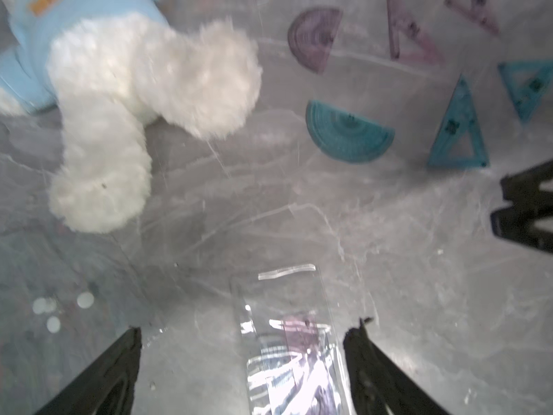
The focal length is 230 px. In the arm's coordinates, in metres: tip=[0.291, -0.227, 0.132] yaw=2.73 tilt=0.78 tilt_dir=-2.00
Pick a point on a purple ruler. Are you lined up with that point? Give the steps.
Purple ruler: pixel (401, 20)
Going straight down, the gripper lands at: (245, 311)
Error right in the image ~ 0.207 m
Error up in the image ~ 0.330 m
Image right, in the arm's axes = (cos(yaw), sin(yaw)) = (cos(2.73), sin(2.73)) = (-0.916, 0.400)
Image up, in the arm's axes = (-sin(yaw), cos(yaw)) = (-0.400, -0.916)
Move = error right * image right + error up * image up = 0.207 * (-0.916, 0.400) + 0.330 * (-0.400, -0.916) = (-0.322, -0.219) m
Target = tip + move = (0.291, -0.227) + (-0.322, -0.219) = (-0.031, -0.446) m
Distance to move = sqrt((-0.322)**2 + (-0.219)**2) = 0.389 m
Lined up (within 0.02 m)? 0.389 >= 0.02, so no
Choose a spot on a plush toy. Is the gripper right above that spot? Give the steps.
Plush toy: pixel (100, 58)
Going straight down, the gripper lands at: (245, 311)
Error right in the image ~ -0.119 m
Error up in the image ~ 0.188 m
Image right, in the arm's axes = (cos(yaw), sin(yaw)) = (cos(2.73), sin(2.73)) = (-0.916, 0.400)
Image up, in the arm's axes = (-sin(yaw), cos(yaw)) = (-0.400, -0.916)
Move = error right * image right + error up * image up = -0.119 * (-0.916, 0.400) + 0.188 * (-0.400, -0.916) = (0.034, -0.220) m
Target = tip + move = (0.291, -0.227) + (0.034, -0.220) = (0.325, -0.447) m
Distance to move = sqrt(0.034**2 + (-0.220)**2) = 0.223 m
Lined up (within 0.02 m)? 0.223 >= 0.02, so no
